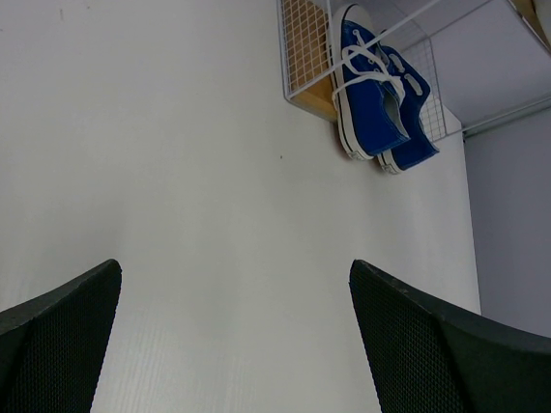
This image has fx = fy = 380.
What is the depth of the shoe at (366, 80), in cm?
49.2
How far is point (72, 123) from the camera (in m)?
0.307
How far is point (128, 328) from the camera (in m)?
0.299
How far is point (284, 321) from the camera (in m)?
0.405
